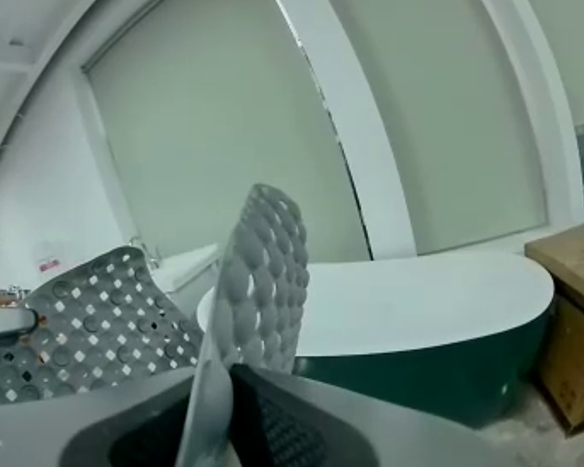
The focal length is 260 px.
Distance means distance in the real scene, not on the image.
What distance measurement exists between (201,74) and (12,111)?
2155 mm

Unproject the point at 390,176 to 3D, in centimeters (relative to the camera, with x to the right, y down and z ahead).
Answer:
(46.9, -26.6, 120.8)

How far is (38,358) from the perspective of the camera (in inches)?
6.63

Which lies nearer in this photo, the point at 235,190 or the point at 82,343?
the point at 82,343

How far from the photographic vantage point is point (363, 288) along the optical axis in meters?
1.084

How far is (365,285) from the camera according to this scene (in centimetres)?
110.5

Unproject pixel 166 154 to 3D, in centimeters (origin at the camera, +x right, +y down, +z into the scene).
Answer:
(-84.1, -55.3, 157.3)

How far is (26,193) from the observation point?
6.039 ft

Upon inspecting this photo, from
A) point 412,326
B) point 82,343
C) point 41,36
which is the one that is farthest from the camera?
point 41,36

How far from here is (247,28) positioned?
4.110 ft

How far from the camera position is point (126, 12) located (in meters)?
1.258

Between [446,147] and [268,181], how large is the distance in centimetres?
97.3

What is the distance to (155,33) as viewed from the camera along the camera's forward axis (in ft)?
4.415

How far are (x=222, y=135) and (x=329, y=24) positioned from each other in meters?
0.839

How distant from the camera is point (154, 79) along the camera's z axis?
1441mm

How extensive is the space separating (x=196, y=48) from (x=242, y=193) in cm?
97.5

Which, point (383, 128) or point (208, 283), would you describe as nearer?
point (383, 128)

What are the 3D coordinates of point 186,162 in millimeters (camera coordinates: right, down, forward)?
(-677, -472, 1555)

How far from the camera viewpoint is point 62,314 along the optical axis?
0.683 ft

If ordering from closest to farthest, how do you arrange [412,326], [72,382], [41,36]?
[72,382] → [412,326] → [41,36]

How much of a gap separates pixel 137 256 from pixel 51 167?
7.944 ft

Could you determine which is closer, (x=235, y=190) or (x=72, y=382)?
(x=72, y=382)

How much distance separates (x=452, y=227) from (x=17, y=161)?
3.878 metres
